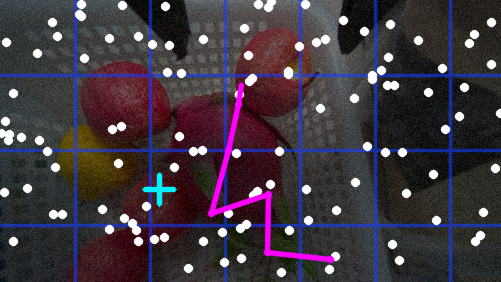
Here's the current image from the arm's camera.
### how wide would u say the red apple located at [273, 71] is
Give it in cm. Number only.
5.6

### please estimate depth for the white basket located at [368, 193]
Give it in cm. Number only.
14.5

